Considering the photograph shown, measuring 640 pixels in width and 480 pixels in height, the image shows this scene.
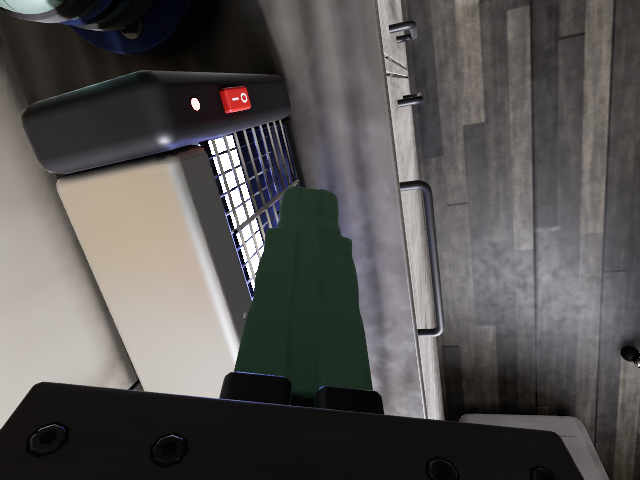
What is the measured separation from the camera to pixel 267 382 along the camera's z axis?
2.91 inches

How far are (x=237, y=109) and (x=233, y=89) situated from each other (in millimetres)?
13

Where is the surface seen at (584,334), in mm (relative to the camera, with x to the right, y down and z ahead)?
(916, 327, 1413)

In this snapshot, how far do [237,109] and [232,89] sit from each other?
13 mm

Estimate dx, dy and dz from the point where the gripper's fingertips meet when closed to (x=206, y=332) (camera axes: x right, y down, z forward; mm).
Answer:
(-69, 74, 98)

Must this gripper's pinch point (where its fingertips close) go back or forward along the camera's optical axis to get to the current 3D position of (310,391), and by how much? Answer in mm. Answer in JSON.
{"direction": "back", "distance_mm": 90}

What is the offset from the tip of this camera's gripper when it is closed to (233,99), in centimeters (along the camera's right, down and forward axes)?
(-5.5, -8.3, 11.3)

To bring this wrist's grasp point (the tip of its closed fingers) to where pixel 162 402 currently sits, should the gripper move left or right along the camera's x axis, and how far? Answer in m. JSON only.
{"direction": "left", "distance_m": 0.018}

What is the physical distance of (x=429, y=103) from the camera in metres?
1.265

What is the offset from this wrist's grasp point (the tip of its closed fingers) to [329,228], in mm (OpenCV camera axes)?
(8, 10, -33)

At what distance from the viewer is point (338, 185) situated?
0.450m

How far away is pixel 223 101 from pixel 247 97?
2.3 cm

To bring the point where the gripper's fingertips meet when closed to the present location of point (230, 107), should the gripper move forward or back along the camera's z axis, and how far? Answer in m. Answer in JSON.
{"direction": "forward", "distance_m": 0.111}

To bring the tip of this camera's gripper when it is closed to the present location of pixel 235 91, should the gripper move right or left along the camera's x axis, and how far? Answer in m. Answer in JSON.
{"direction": "left", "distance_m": 0.054}

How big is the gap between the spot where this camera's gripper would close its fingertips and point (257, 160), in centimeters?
30.1

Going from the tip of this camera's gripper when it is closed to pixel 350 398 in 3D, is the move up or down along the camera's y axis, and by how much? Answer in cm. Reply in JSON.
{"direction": "down", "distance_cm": 4.3}

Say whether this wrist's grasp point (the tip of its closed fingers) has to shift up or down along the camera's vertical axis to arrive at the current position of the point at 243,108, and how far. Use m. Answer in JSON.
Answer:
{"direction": "up", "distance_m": 0.080}

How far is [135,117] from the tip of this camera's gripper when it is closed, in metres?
0.119

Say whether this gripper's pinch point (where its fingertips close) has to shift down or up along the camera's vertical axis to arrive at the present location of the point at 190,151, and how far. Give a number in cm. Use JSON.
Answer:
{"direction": "up", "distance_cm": 3.9}

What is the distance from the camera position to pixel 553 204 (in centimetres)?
128.6
